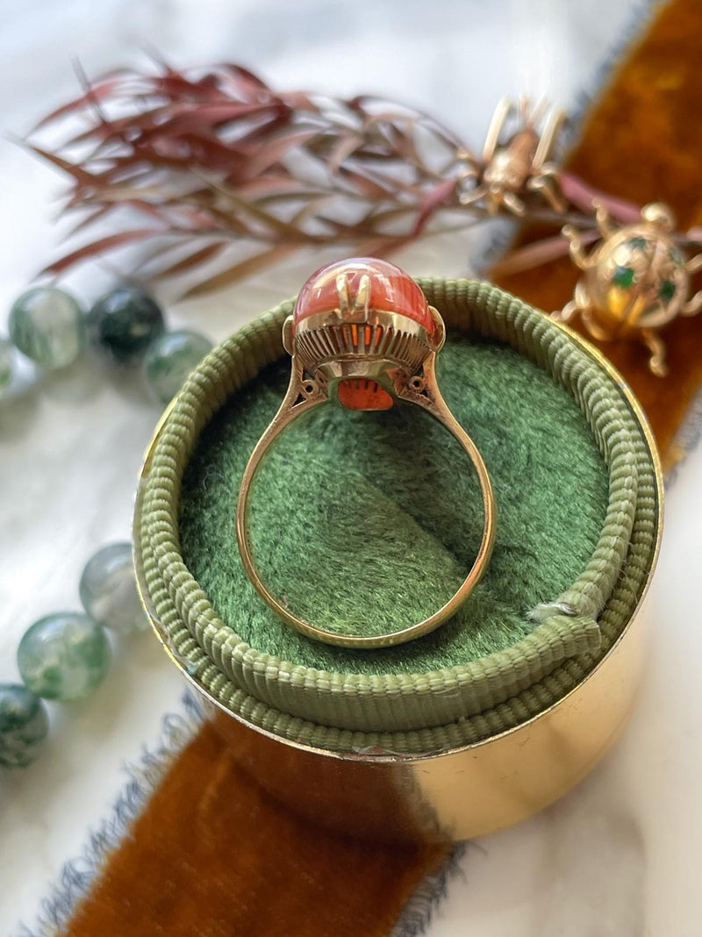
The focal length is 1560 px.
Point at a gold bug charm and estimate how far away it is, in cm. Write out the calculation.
Location: (515, 160)
Opposite edges: (490, 212), (545, 104)
Span in pixels = √((545 − 490)² + (212 − 104)²) = 121 px
True span ≈ 1.3 cm
Distance = focal length × true span / span in pixels = 1560 × 1.3 / 121 = 16.8 cm
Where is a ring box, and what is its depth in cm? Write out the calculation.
Location: (476, 667)
Opposite edges: (200, 690), (655, 447)
Span in pixels = √((655 − 200)² + (690 − 447)²) = 516 px
True span ≈ 4.4 cm
Distance = focal length × true span / span in pixels = 1560 × 4.4 / 516 = 13.3 cm
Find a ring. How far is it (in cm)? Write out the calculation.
Location: (362, 370)
Opposite edges: (360, 258), (368, 646)
Span in pixels = √((368 − 360)² + (646 − 258)²) = 388 px
True span ≈ 3.1 cm
Distance = focal length × true span / span in pixels = 1560 × 3.1 / 388 = 12.5 cm
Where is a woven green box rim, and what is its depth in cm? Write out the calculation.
Location: (425, 688)
Opposite edges: (154, 613), (653, 474)
Span in pixels = √((653 − 154)² + (613 − 474)²) = 518 px
True span ≈ 4.2 cm
Distance = focal length × true span / span in pixels = 1560 × 4.2 / 518 = 12.6 cm
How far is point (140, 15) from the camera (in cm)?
19.1
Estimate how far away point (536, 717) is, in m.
0.125
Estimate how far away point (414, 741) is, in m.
0.125
